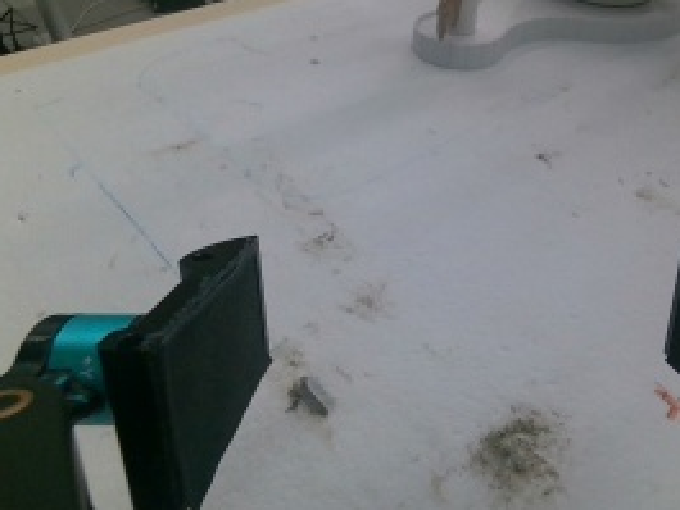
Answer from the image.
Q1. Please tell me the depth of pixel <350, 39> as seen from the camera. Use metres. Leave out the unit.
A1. 0.368

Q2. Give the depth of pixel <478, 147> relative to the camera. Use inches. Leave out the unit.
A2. 10.8

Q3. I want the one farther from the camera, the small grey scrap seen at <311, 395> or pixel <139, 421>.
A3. small grey scrap seen at <311, 395>

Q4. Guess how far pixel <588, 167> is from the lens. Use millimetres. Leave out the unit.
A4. 258

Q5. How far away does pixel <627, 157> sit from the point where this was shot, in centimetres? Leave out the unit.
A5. 26.3

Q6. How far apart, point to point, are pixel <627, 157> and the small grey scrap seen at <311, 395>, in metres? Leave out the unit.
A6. 0.198

